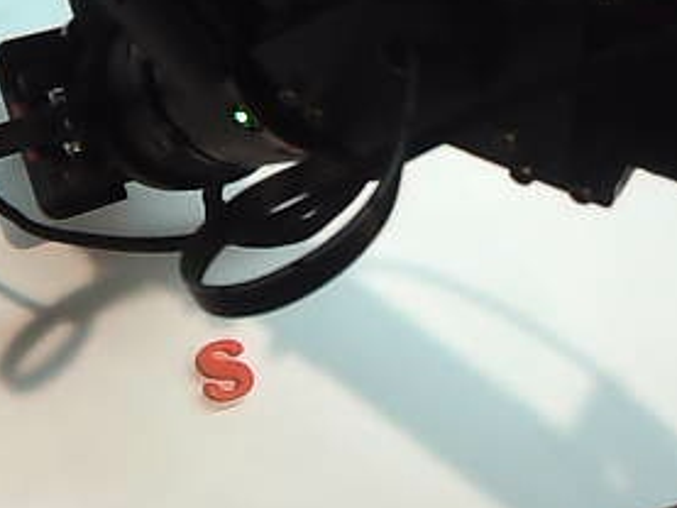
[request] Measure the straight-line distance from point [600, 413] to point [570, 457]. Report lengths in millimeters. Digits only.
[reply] 25
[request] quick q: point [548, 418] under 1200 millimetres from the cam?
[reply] yes
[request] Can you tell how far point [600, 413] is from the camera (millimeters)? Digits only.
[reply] 489
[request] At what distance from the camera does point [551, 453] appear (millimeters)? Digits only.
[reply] 475
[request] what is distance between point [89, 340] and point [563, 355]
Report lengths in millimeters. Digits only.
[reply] 206
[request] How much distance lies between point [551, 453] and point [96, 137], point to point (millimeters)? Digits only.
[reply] 243
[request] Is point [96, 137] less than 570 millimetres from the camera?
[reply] yes
